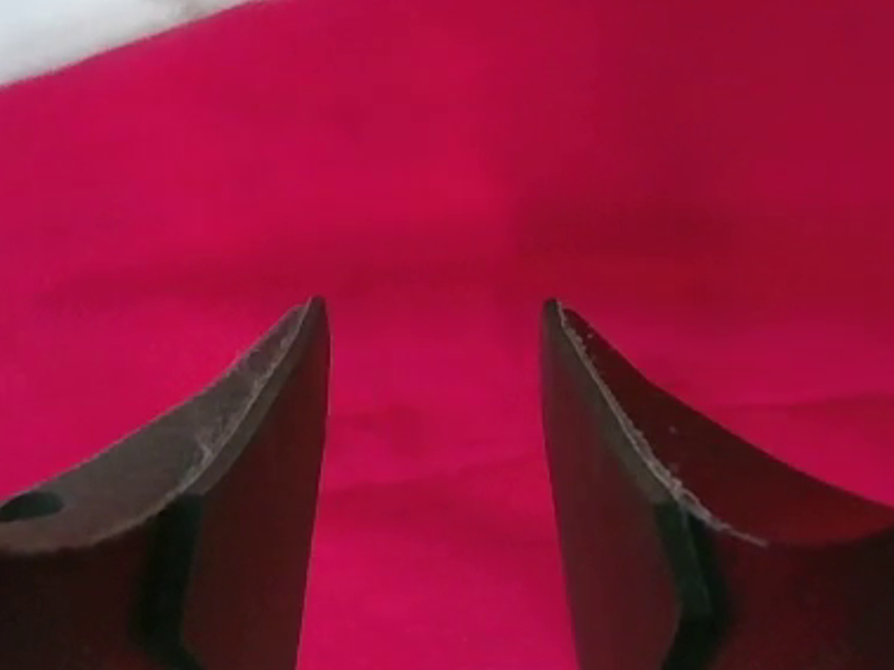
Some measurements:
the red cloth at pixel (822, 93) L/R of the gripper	Right
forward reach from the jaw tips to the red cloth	5.3 cm
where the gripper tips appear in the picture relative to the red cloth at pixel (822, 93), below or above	Below
